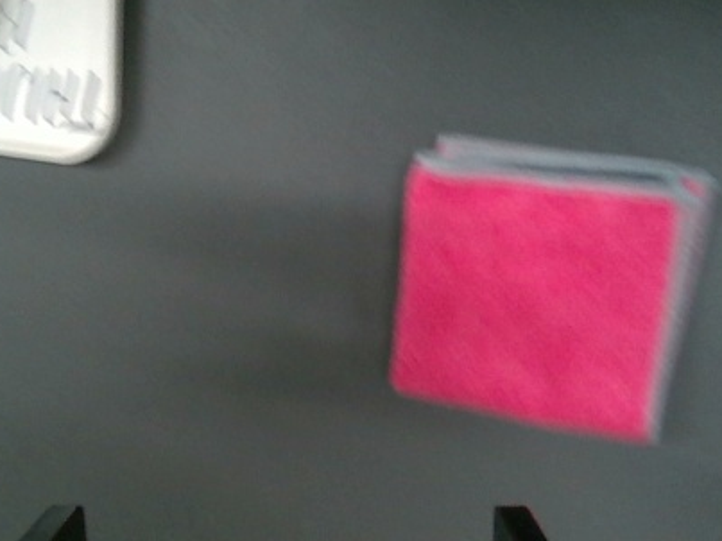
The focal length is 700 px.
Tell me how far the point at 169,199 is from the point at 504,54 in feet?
0.60

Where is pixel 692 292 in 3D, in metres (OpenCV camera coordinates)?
(0.143, 0.010, 0.307)

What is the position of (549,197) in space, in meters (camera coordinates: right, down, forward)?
(0.080, -0.031, 0.301)

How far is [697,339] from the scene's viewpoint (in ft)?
1.02

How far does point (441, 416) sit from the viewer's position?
0.35 meters

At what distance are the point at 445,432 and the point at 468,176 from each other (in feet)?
0.42

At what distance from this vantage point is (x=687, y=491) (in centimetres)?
32.4

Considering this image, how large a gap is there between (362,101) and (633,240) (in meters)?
0.14

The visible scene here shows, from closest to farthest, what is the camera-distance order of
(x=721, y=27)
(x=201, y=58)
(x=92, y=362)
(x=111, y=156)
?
(x=721, y=27) → (x=201, y=58) → (x=111, y=156) → (x=92, y=362)

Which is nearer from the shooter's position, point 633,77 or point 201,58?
point 633,77

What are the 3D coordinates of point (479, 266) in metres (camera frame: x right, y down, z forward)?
(0.053, -0.002, 0.315)

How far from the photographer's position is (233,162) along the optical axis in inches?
13.88

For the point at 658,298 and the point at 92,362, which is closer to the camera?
the point at 658,298

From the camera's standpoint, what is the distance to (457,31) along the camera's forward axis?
0.31 metres

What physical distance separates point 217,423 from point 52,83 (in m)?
0.21

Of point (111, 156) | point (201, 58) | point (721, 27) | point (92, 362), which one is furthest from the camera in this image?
point (92, 362)

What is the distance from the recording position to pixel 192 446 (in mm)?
392

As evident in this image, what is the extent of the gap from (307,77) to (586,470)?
0.23 m

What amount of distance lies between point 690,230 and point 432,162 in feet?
0.36

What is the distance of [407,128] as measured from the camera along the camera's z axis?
32.7 centimetres

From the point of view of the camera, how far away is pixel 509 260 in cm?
31.1

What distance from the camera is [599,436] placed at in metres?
0.33

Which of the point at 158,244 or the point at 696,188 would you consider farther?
the point at 158,244
